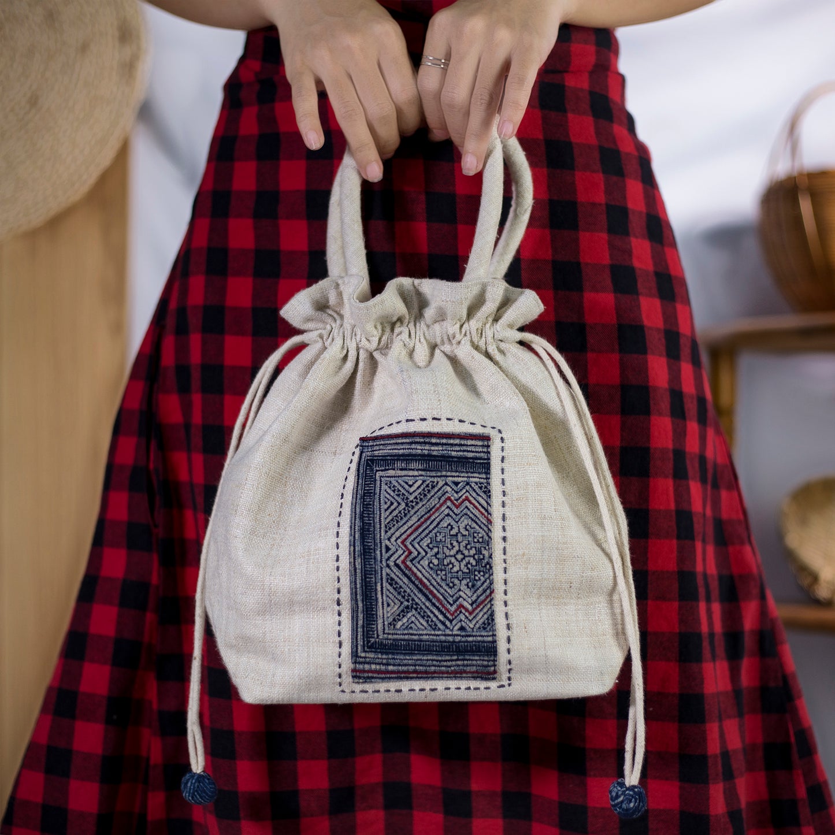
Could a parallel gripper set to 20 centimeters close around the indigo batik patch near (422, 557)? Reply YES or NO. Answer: YES.
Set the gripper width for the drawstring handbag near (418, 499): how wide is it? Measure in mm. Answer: roughly 245 millimeters
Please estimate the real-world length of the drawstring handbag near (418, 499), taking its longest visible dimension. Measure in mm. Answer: Around 346 millimeters, longest side.
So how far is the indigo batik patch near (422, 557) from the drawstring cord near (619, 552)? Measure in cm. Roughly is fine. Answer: Roughly 13 centimeters in a straight line.
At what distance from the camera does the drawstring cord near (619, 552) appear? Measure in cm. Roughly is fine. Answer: Around 66 centimeters.
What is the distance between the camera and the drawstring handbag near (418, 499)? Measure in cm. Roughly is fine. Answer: Roughly 64 centimeters from the viewpoint.
